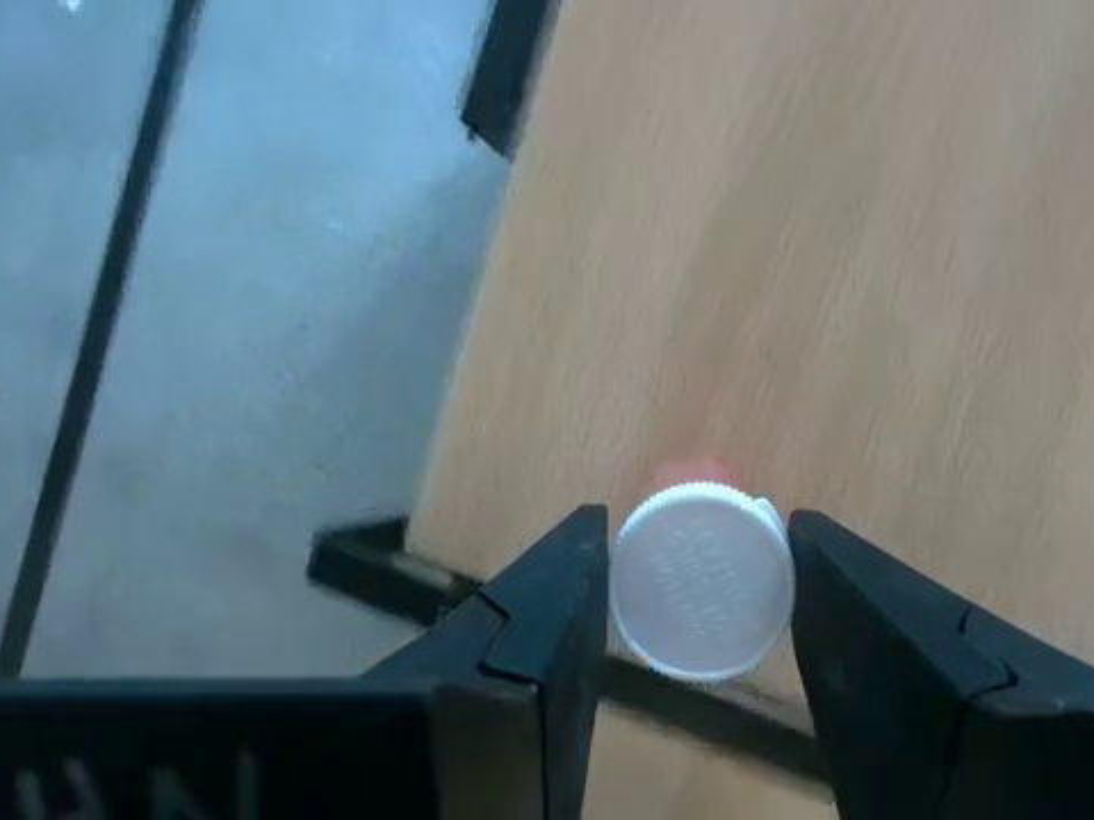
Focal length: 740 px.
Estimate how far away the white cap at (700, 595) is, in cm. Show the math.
Actual size ≈ 2.6 cm
Edge pixels: (700, 484), (700, 679)
Size in pixels = 679 − 484 = 195 px
Depth = focal length × actual size / size in pixels = 740 × 2.6 / 195 = 9.9 cm
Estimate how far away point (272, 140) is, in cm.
81.8
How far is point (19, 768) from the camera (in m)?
0.04
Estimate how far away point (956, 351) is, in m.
0.15
